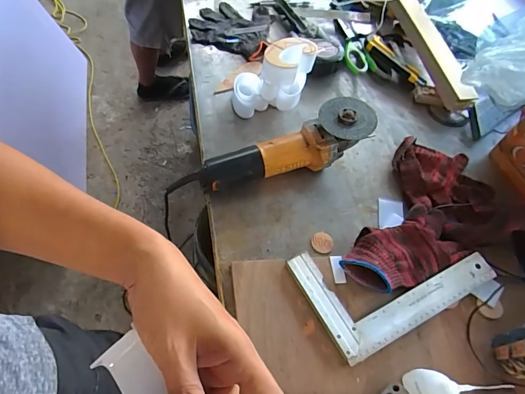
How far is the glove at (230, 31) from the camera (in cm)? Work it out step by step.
Opposite edges: (188, 26), (270, 26)
Actual size ≈ 17.9 cm
Size in the image = 270 − 188 = 82 px
Focal length ≈ 380 px
Distance from the camera = focal length × actual size / size in the image = 380 × 17.9 / 82 = 83.0 cm
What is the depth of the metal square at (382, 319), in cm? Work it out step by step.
Opposite edges: (291, 274), (495, 274)
Actual size ≈ 28.9 cm
Size in the image = 495 − 291 = 204 px
Distance from the camera = focal length × actual size / size in the image = 380 × 28.9 / 204 = 53.8 cm
